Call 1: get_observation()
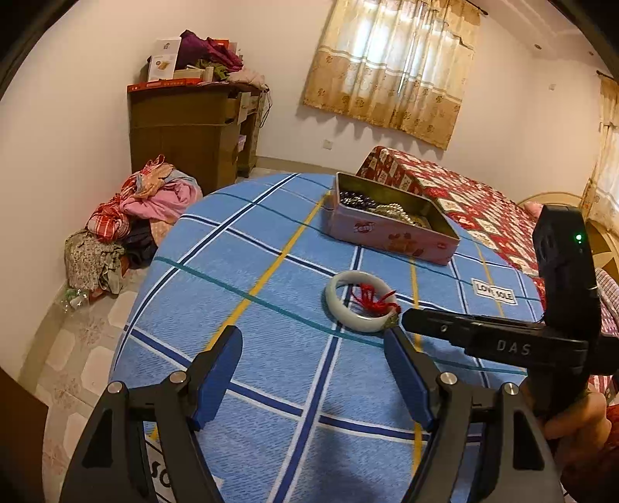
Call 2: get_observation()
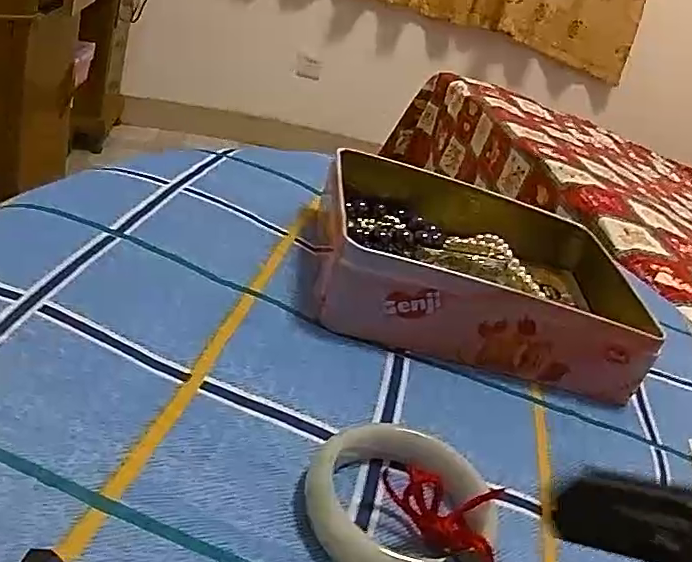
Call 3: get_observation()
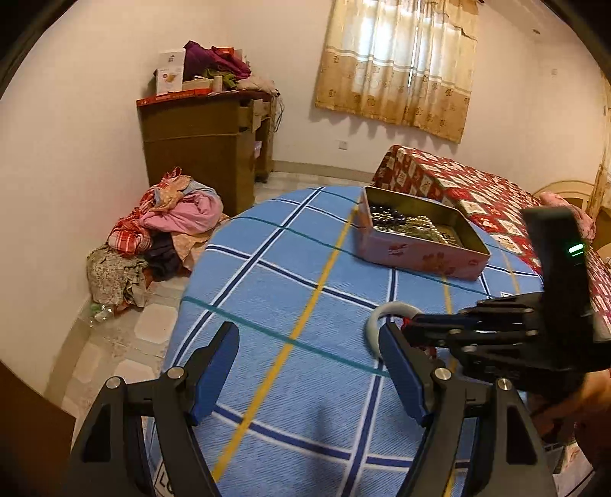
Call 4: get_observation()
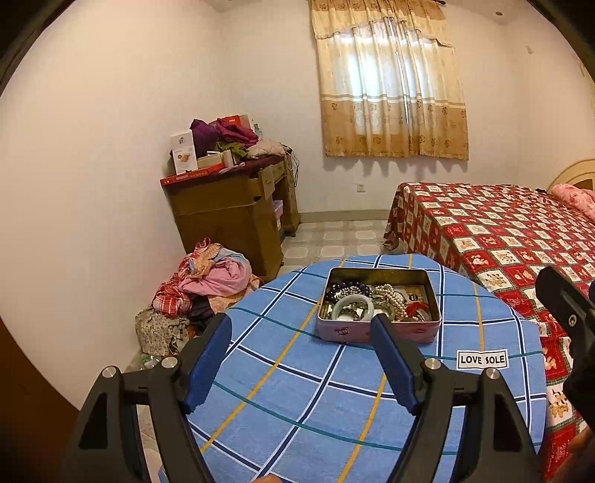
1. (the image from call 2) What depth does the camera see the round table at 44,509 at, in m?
0.161 m.
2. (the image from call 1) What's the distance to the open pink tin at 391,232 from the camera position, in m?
0.307 m.
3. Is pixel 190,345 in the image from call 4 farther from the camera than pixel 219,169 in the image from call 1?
No.
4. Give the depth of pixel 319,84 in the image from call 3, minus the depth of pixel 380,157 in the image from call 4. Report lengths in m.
-0.389 m.
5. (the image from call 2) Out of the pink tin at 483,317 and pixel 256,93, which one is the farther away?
Pixel 256,93.
